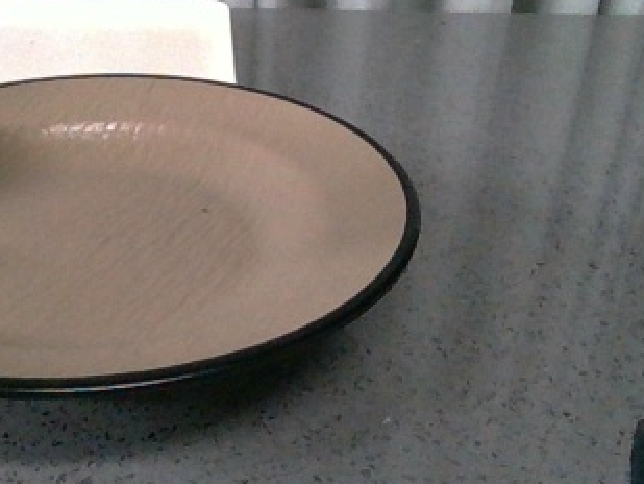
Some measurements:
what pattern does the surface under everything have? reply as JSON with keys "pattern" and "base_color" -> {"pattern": "speckled", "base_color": "grey"}
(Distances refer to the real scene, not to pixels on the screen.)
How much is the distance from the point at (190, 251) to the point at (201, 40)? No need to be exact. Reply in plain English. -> It's about 13 inches.
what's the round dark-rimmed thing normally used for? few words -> serving or eating food
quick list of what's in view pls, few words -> plate, white flat item, countertop
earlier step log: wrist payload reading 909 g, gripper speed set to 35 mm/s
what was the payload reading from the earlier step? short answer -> 909 g
